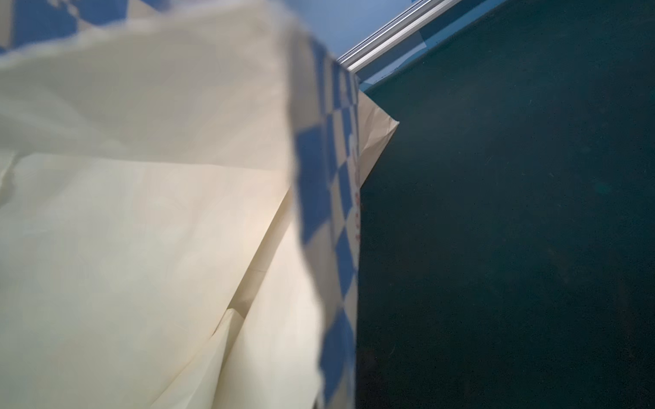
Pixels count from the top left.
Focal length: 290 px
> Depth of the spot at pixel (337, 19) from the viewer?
20.0 in
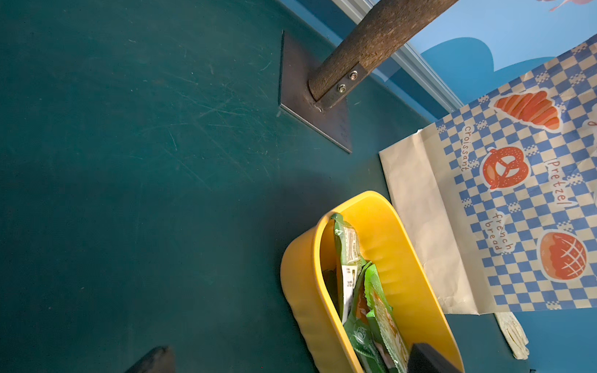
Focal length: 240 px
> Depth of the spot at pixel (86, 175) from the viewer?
6.1 in
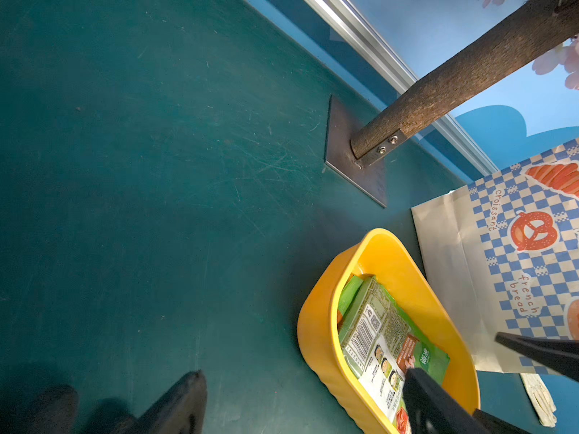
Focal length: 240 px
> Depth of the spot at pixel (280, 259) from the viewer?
9.4 in
